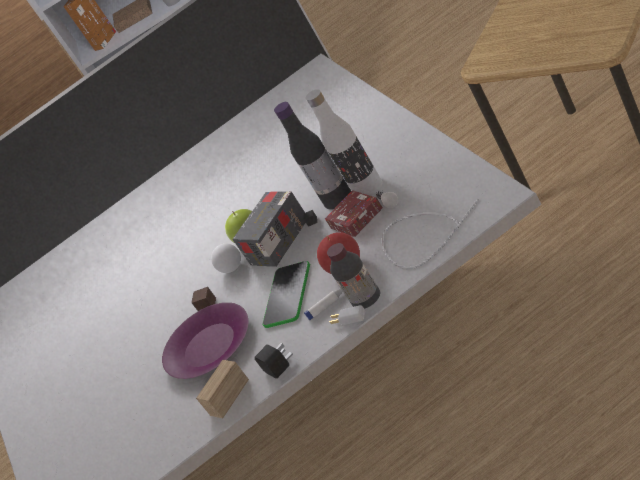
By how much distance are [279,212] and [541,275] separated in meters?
1.026

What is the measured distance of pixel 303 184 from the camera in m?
2.295

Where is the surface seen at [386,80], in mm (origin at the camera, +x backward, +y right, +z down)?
(-3999, 232, -557)

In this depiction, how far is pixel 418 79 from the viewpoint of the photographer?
3903mm

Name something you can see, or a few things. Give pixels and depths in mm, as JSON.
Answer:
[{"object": "plug", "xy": [349, 315], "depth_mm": 1901}, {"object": "ball", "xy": [226, 258], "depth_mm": 2152}]

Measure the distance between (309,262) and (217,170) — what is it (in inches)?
19.43

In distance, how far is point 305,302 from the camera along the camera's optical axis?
2.013 m

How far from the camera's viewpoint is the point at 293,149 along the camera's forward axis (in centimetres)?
210.8

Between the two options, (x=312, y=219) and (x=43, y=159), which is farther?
(x=43, y=159)

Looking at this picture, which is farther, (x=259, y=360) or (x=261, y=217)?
(x=261, y=217)

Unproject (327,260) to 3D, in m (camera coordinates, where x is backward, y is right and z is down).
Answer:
(-1.980, 0.013, 0.035)

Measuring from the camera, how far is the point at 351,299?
191.8cm

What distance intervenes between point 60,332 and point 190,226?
341 millimetres

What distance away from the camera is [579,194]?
3.081 m

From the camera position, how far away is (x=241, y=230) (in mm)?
2142

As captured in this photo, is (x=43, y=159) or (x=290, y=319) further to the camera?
(x=43, y=159)

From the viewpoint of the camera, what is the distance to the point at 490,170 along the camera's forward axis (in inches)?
80.27

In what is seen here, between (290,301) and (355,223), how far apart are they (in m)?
0.189
